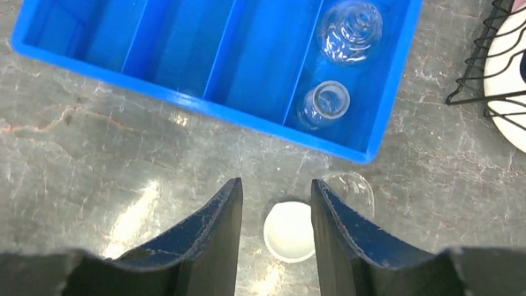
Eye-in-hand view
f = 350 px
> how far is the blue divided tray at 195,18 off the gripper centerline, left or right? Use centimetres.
9.4 cm left
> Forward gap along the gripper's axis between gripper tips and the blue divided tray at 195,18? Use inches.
11.2 in
